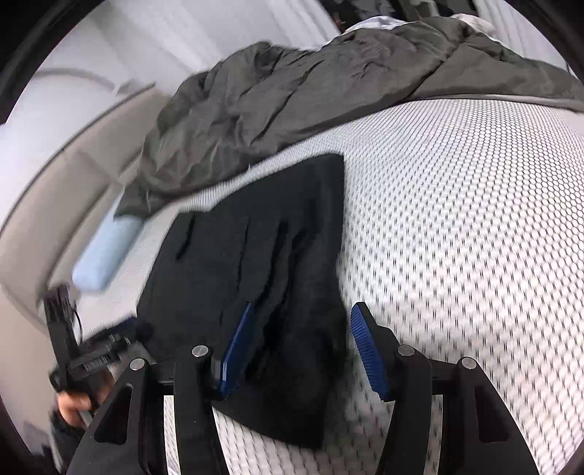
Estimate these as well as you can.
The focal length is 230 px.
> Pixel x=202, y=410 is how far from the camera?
1.8 inches
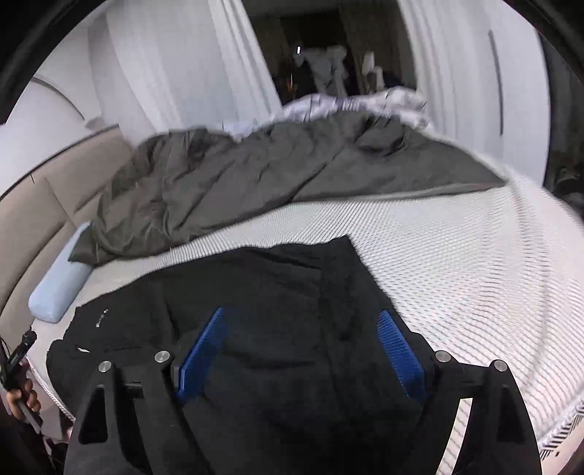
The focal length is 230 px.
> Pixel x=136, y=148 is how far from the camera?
32.3 inches
